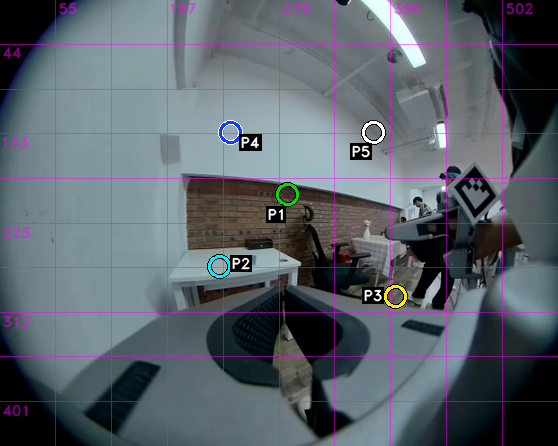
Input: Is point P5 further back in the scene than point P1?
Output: yes
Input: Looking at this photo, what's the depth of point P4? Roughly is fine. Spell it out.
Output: three feet
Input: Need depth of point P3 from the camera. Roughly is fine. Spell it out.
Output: four feet
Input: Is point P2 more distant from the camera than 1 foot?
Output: yes
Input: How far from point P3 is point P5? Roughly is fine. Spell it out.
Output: eleven feet
